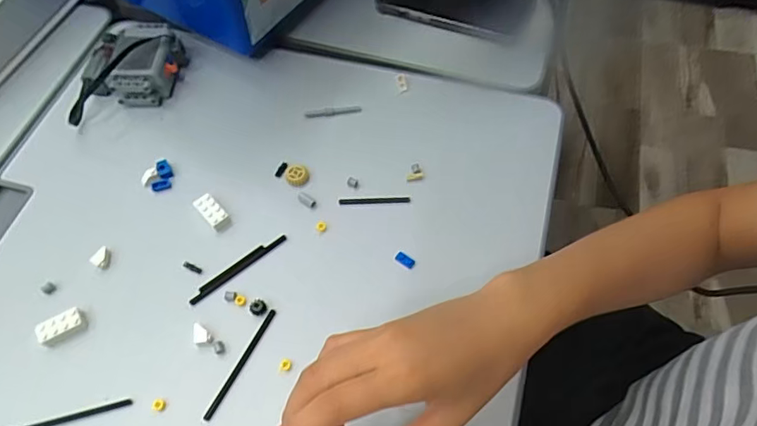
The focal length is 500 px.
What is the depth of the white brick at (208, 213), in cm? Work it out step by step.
Endpoints: (199, 197), (224, 225)
True size ≈ 3.2 cm
Apparent size = √((224 - 199)² + (225 - 197)²) = 38 px
Depth = focal length × true size / apparent size = 500 × 3.2 / 38 = 42.1 cm
